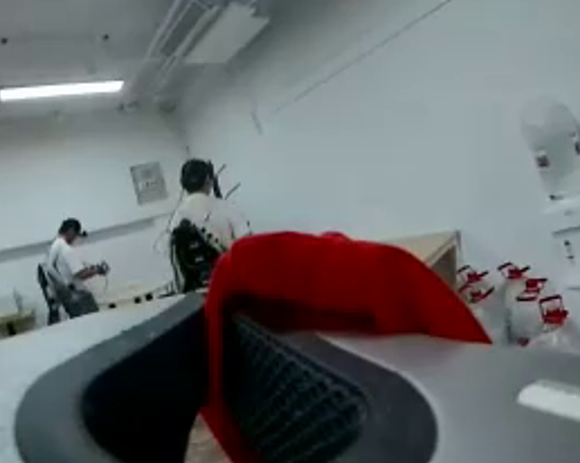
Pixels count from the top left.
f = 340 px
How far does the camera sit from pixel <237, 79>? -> About 351.0 centimetres.
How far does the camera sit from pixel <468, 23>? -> About 180.9 centimetres.
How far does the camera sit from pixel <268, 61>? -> About 309.8 centimetres.
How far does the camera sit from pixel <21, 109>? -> About 311.5 centimetres.
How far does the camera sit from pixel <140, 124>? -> About 439.4 centimetres.
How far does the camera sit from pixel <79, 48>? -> About 273.9 centimetres.
